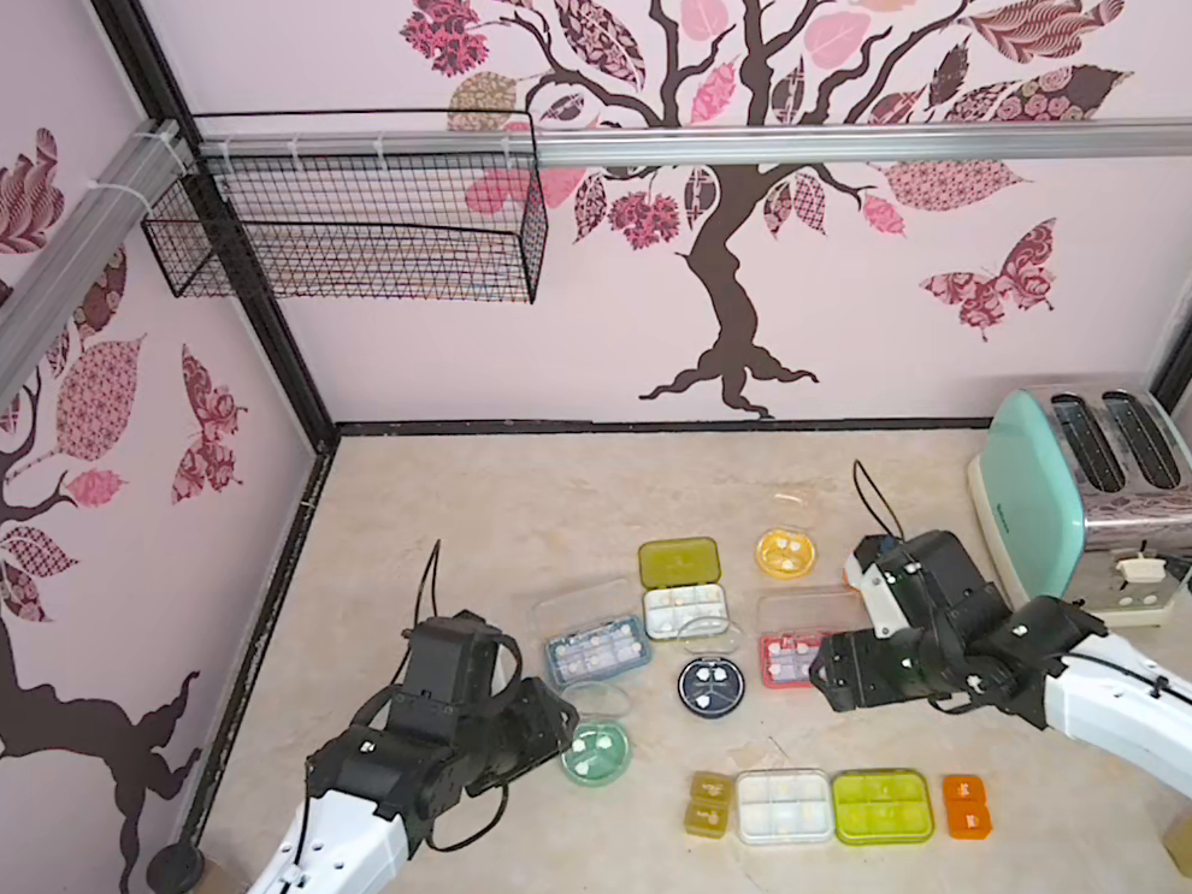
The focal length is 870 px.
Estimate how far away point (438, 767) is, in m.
0.570
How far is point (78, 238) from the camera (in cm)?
76.1
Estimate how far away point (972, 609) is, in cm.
64.5
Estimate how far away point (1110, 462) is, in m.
0.948
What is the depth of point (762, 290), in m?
1.127
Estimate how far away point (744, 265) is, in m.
1.105
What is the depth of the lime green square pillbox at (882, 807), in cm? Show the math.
Actual size ≈ 10.0 cm
Edge pixels: (833, 807), (931, 807)
Size in the image = 931 - 833 = 98 px
Depth = focal length × actual size / size in the image = 870 × 10.0 / 98 = 88.8 cm
